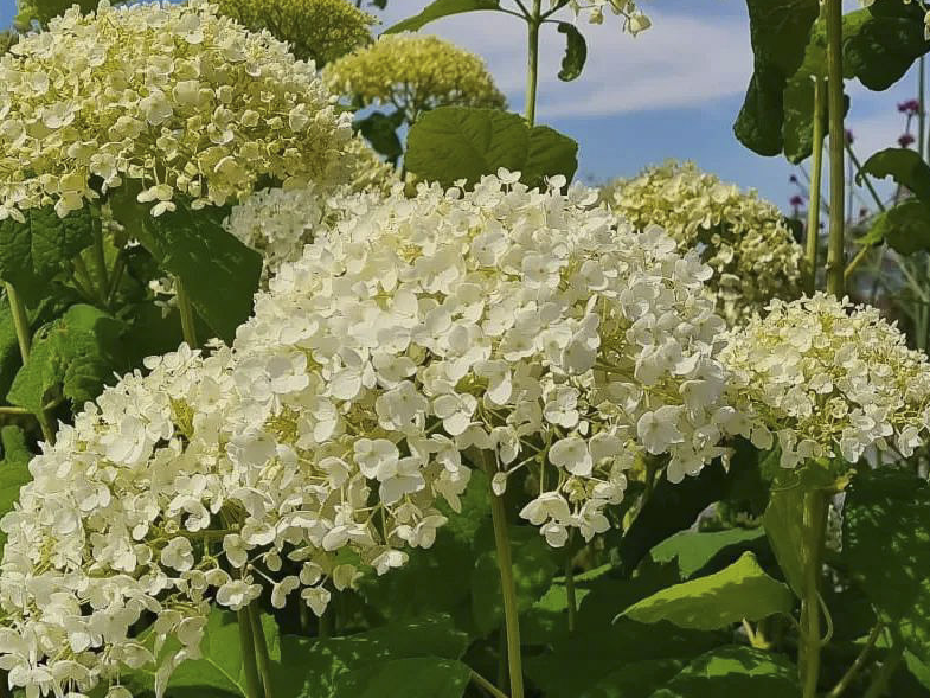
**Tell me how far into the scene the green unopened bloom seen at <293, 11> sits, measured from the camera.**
~128.6 centimetres

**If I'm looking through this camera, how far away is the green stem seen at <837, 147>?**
~78.6 centimetres

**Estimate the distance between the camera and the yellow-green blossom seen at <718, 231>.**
~100.3 centimetres

